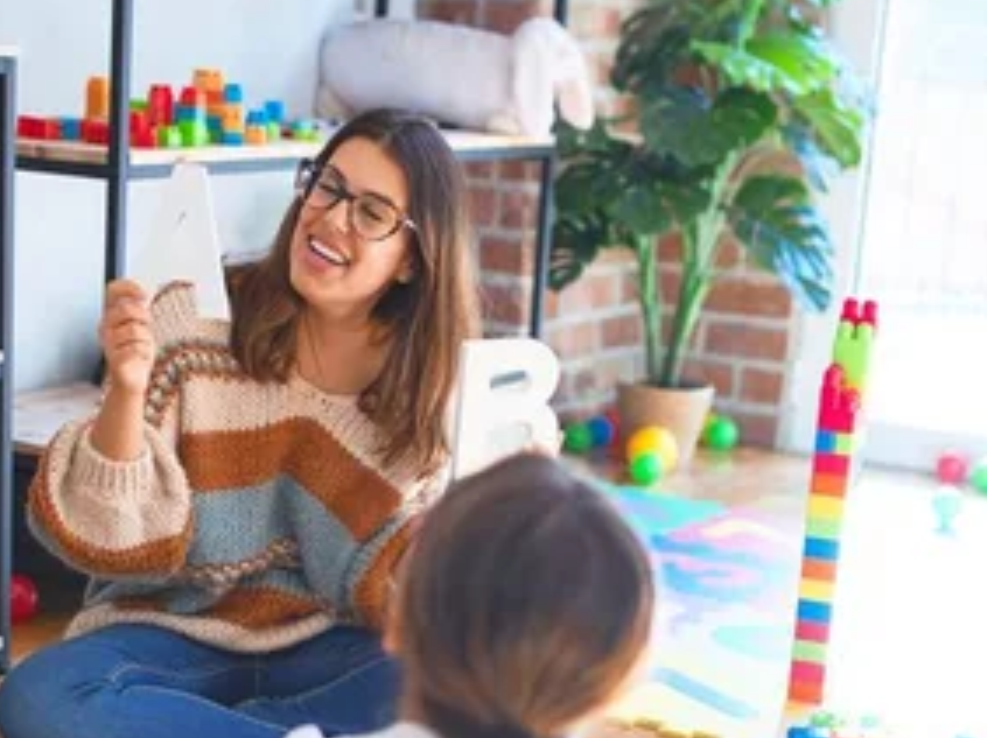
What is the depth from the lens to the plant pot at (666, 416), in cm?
441.8
